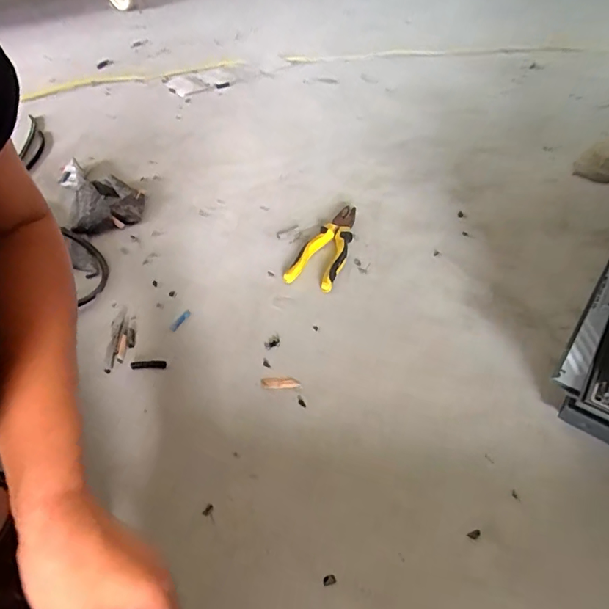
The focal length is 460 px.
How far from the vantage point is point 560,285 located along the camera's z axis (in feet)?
2.00

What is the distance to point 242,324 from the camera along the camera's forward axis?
587mm

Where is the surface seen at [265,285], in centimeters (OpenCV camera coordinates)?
(-5.4, -2.7, 64.4)

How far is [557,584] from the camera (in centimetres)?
37.0

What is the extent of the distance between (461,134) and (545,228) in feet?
0.94

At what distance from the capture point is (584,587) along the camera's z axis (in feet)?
1.21

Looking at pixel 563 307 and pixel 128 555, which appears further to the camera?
pixel 563 307

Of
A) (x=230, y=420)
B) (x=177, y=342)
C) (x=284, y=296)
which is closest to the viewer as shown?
(x=230, y=420)

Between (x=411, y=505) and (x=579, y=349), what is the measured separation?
21.4 cm

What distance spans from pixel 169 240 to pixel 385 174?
0.41 meters

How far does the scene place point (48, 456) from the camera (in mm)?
269

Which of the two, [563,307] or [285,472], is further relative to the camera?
[563,307]

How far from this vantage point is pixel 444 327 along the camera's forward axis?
1.896 feet

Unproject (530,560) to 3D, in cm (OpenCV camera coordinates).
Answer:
(18.8, 21.3, 38.2)

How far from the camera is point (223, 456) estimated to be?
463 millimetres

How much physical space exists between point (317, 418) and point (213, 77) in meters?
1.01

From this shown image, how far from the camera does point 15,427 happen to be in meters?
0.28

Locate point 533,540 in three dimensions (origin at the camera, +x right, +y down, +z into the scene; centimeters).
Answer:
(19.5, 20.1, 39.2)

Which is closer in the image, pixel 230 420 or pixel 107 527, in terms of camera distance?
pixel 107 527

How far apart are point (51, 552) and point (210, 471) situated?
210 millimetres

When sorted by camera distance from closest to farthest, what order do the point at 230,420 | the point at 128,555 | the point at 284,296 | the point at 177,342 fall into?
the point at 128,555, the point at 230,420, the point at 177,342, the point at 284,296

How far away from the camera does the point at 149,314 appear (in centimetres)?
60.6

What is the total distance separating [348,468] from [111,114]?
3.388ft
